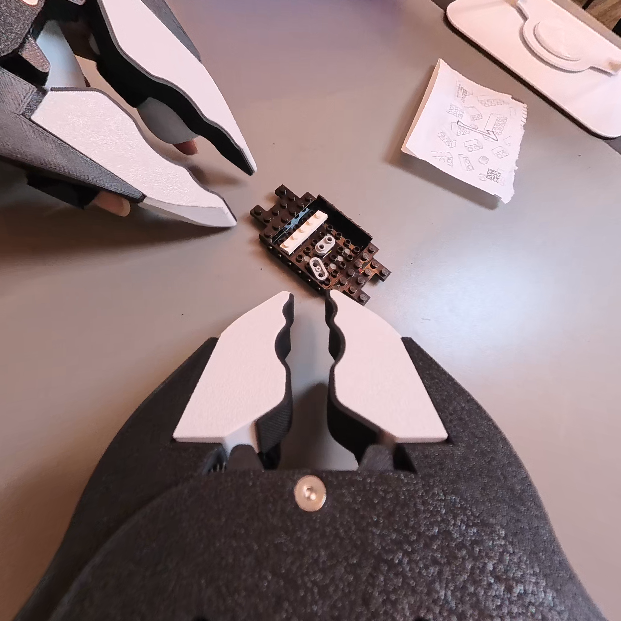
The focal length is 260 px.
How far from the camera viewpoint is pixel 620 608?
0.454ft

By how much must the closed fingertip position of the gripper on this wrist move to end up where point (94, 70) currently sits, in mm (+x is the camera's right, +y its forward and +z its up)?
(-163, 52, 173)

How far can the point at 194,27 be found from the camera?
22.3 cm

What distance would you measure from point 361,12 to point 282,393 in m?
0.38

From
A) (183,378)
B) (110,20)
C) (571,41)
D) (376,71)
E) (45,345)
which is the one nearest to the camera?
(183,378)

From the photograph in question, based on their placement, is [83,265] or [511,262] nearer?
[83,265]

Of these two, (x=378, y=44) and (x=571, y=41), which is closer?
(x=378, y=44)

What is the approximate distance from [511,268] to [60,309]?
0.969 ft

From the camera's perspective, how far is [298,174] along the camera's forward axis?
7.63 inches

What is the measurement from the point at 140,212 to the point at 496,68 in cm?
37.0

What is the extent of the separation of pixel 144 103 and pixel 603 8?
3.40 meters

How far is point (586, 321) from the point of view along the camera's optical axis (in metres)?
0.19

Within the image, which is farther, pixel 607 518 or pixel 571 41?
pixel 571 41

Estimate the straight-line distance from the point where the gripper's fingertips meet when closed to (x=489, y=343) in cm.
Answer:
12.8

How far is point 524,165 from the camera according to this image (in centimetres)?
23.2

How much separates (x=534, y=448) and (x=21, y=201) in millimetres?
344

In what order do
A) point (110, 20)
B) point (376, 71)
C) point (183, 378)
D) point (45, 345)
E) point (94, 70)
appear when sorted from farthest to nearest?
point (376, 71) → point (94, 70) → point (45, 345) → point (110, 20) → point (183, 378)

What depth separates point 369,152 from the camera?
210mm

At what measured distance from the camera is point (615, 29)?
1216 mm

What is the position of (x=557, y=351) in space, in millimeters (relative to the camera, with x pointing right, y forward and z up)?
(171, 180, -28)

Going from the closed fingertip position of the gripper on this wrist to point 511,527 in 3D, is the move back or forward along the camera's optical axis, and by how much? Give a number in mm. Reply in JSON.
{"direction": "back", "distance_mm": 96}

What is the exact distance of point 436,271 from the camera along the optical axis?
7.31 inches

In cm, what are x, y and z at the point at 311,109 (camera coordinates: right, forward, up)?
(0.1, 21.5, 16.6)

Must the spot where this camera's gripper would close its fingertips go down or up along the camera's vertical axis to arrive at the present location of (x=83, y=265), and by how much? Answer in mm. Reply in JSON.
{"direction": "up", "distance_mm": 18}

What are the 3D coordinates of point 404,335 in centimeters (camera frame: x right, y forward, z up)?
(6.0, 16.8, -1.6)

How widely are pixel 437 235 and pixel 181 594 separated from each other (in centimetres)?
21.7

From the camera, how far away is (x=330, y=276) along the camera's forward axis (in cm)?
17.0
